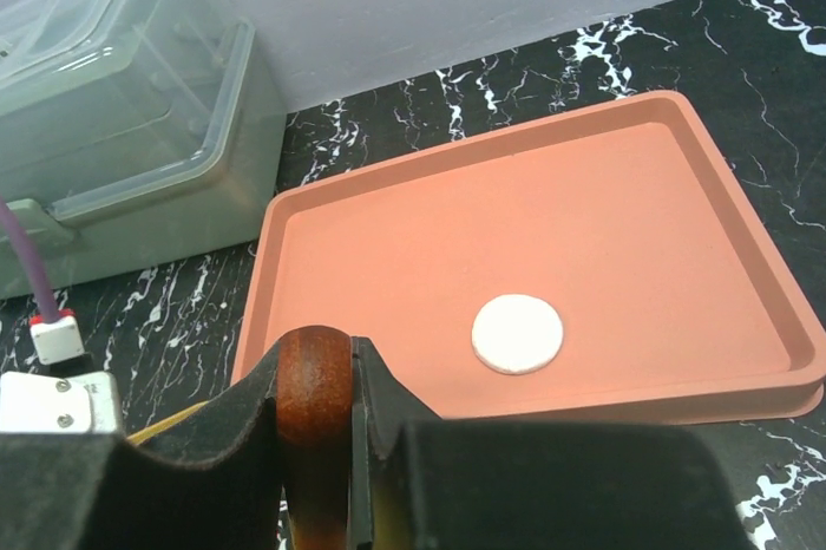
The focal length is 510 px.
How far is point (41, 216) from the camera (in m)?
0.43
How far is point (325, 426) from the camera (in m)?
0.09
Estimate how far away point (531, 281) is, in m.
0.35
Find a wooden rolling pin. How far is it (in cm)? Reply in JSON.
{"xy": [316, 347], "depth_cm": 9.7}
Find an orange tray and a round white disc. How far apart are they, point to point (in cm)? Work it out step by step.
Orange tray: pixel (579, 209), depth: about 36.2 cm
Round white disc: pixel (517, 333), depth: about 32.5 cm
Offset in the image plane: about 10.2 cm
Depth offset = 36.2 - 32.5 = 3.7 cm
Distance = sqrt(offset in the image plane^2 + depth offset^2) = sqrt(10.2^2 + 3.7^2) = 10.9 cm
